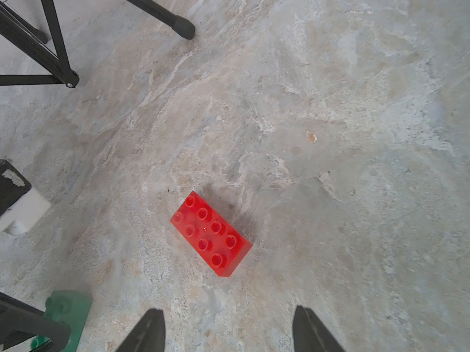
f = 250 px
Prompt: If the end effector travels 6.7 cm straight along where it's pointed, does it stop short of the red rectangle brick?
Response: Yep

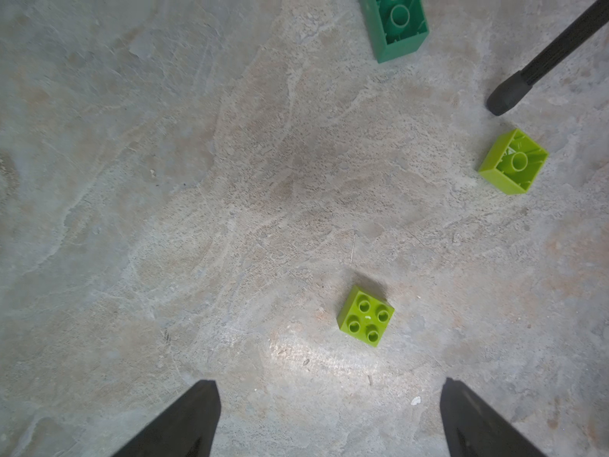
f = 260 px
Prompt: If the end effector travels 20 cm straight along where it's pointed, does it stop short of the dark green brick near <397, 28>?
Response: Nope

